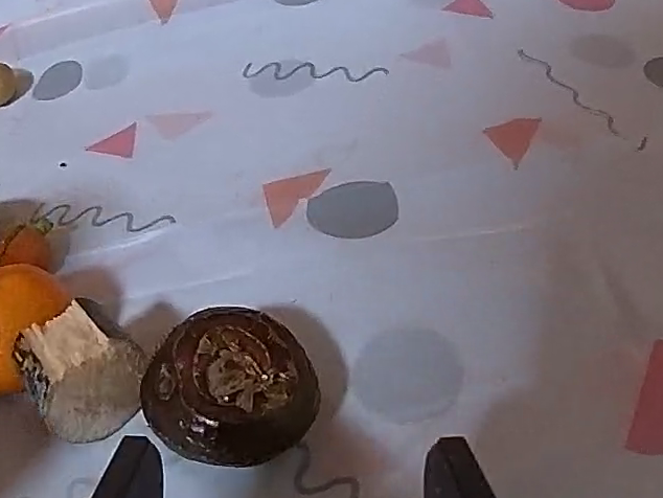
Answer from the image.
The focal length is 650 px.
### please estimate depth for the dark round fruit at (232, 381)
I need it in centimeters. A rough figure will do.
15

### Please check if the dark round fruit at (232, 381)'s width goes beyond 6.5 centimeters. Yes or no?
No.

